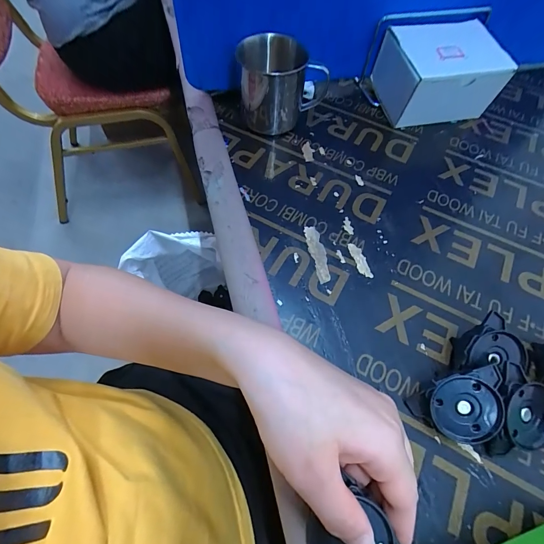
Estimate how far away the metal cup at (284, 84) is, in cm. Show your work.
Opposite edges: (276, 33), (276, 136)
Actual size: about 11.3 cm
Size in the image = 136 - 33 = 103 px
Focal length: about 310 px
Depth = focal length * actual size / size in the image = 310 * 11.3 / 103 = 34.0 cm
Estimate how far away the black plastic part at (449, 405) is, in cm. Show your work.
Opposite edges: (405, 402), (503, 402)
Actual size: about 6.6 cm
Size in the image = 503 - 405 = 98 px
Depth = focal length * actual size / size in the image = 310 * 6.6 / 98 = 20.9 cm
